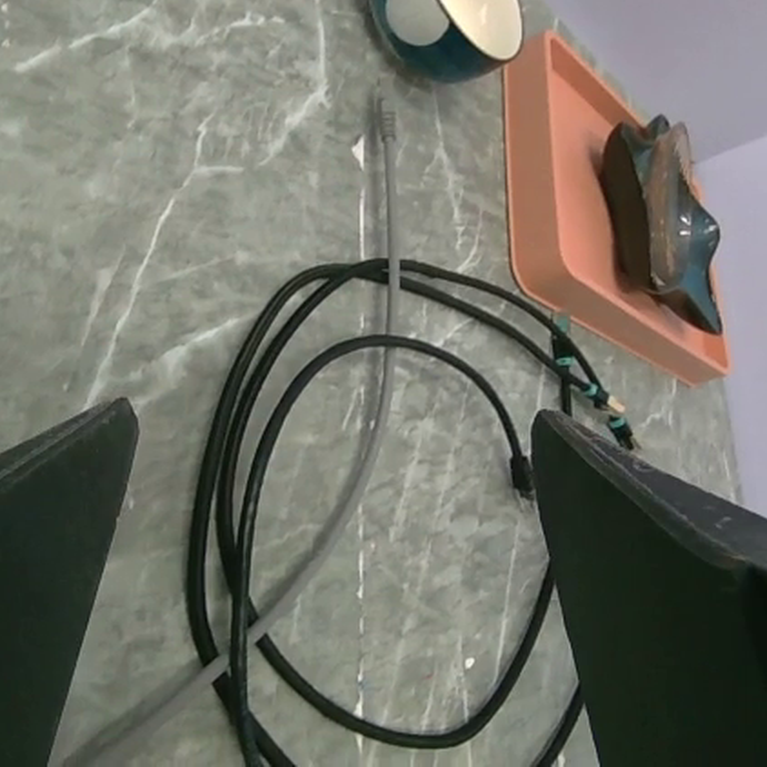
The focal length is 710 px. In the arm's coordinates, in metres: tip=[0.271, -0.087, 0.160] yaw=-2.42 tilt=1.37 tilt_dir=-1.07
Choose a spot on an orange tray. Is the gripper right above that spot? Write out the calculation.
Orange tray: at (547, 271)
Going straight down, the gripper lands at: (33, 499)
Offset right in the image ≈ 0.315 m
Offset up in the image ≈ 0.197 m
Image right, in the arm's axes = (cos(yaw), sin(yaw)) = (cos(-2.42), sin(-2.42)) = (-0.751, -0.661)
Image up, in the arm's axes = (-sin(yaw), cos(yaw)) = (0.661, -0.751)
Move = offset right * image right + offset up * image up = 0.315 * (-0.751, -0.661) + 0.197 * (0.661, -0.751) = (-0.106, -0.356) m
Goal = tip + move = (0.271, -0.087) + (-0.106, -0.356) = (0.165, -0.443) m
Length of the move = sqrt((-0.106)^2 + (-0.356)^2) = 0.371 m
Lined up (within 0.02 m)? 0.371 >= 0.02, so no
